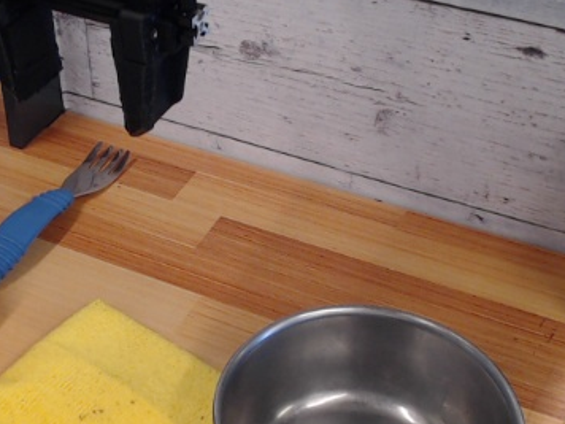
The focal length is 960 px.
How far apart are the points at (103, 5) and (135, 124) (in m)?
0.041
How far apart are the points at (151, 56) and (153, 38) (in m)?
0.006
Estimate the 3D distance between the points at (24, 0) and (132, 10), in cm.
5.5
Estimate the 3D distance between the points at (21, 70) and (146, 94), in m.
0.062
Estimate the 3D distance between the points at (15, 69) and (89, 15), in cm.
4.4
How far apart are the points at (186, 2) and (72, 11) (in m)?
0.047
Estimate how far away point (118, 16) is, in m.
0.307
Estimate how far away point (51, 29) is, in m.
0.366
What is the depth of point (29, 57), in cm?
36.0
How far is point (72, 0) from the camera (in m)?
0.325
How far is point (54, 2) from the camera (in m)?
0.330
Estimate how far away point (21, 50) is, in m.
0.355
